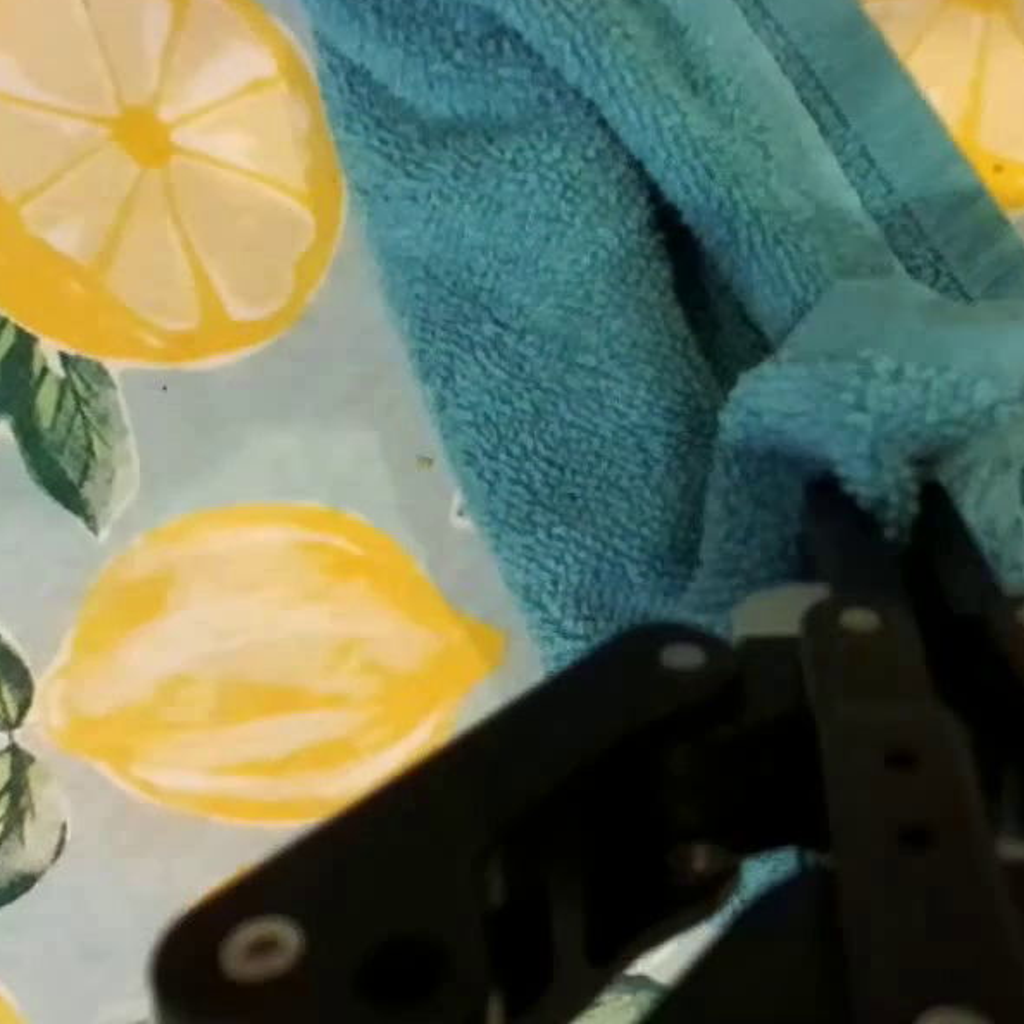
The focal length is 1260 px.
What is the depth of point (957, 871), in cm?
8.5
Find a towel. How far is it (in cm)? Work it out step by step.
Pixel: (530, 180)
Edges: (435, 423), (919, 92)
Apparent size = sqrt((919 - 435)**2 + (423 - 92)**2) = 586 px
Real size ~ 10.1 cm
Distance = focal length * real size / apparent size = 1260 * 10.1 / 586 = 21.7 cm
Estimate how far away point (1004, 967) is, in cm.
7.4
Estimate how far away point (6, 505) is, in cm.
24.0
